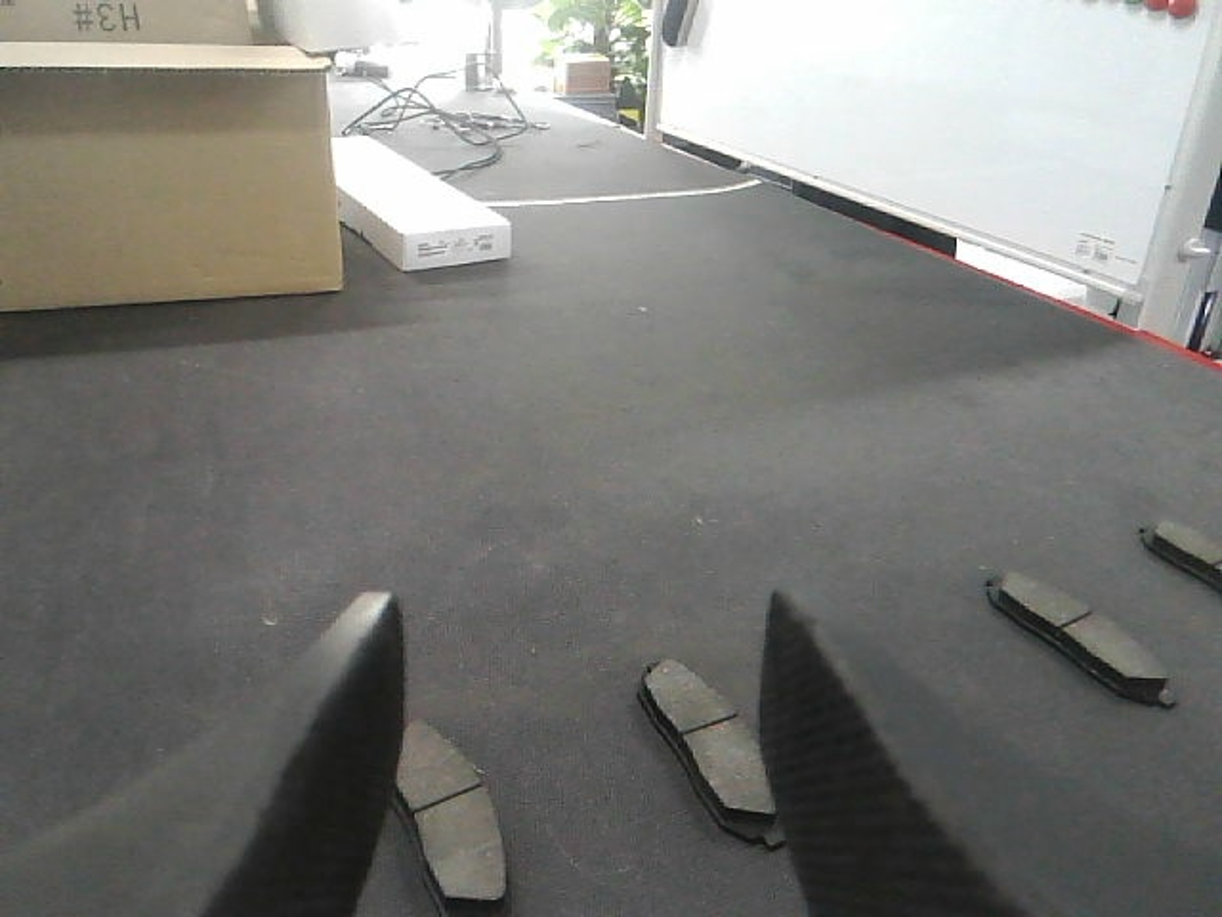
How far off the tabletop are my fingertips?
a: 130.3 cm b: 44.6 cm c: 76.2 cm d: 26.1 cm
d
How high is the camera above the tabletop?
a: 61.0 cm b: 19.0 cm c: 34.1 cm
c
